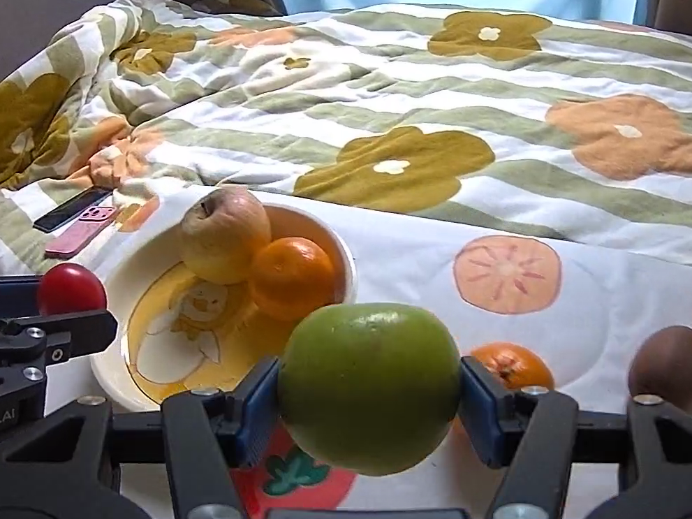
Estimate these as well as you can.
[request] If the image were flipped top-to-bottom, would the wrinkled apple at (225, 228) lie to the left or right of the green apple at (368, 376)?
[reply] left
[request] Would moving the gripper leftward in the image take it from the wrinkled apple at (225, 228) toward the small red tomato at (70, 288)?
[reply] yes
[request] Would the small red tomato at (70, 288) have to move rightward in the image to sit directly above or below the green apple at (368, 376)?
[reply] yes
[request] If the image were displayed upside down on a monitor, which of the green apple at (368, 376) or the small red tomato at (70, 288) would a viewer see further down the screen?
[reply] the small red tomato
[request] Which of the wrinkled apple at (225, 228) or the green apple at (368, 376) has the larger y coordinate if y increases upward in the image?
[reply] the wrinkled apple
